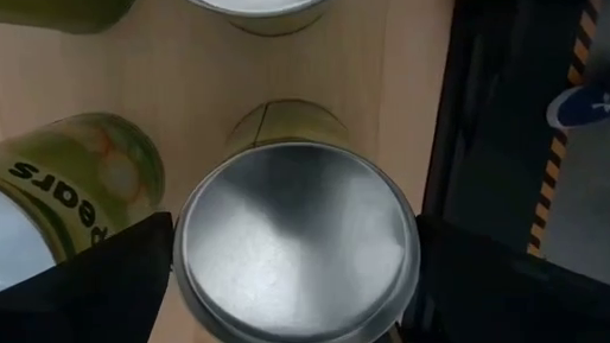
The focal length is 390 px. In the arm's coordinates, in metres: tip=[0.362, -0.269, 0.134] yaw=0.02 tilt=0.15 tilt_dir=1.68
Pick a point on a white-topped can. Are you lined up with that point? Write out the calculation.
White-topped can: at (292, 247)
Spot straight below the gripper: (301, 235)
Gap right in the picture: about -0.002 m
Gap up in the picture: about -0.002 m
Picture right, in the arm's axes = (cos(yaw), sin(yaw)) = (cos(0.02), sin(0.02)) = (1.000, 0.020)
Picture up, in the arm's axes = (-sin(yaw), cos(yaw)) = (-0.020, 1.000)
Move = gap right * picture right + gap up * picture up = -0.002 * (1.000, 0.020) + (-0.002) * (-0.020, 1.000) = (-0.002, -0.002) m
Goal = tip + move = (0.362, -0.269) + (-0.002, -0.002) = (0.360, -0.271) m
Length of the move = sqrt((-0.002)^2 + (-0.002)^2) = 0.003 m
Lined up (within 0.02 m)? 0.003 < 0.02, so yes
